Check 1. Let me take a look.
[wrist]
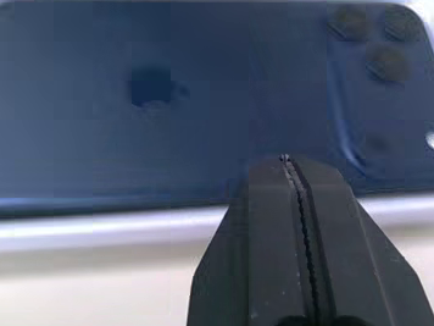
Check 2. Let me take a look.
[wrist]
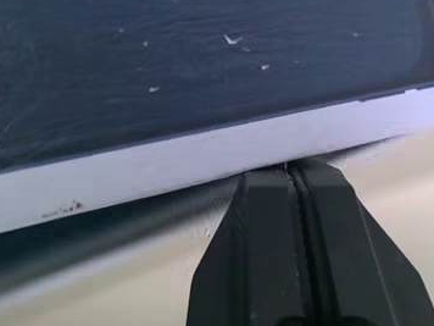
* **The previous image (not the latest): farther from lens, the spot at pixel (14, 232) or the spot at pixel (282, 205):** spot at pixel (14, 232)
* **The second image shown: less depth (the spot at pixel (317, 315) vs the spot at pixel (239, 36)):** spot at pixel (317, 315)
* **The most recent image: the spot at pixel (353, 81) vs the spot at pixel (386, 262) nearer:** spot at pixel (386, 262)
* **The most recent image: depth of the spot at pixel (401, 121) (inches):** 3.9
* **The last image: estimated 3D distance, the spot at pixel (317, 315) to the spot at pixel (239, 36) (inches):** 2.1
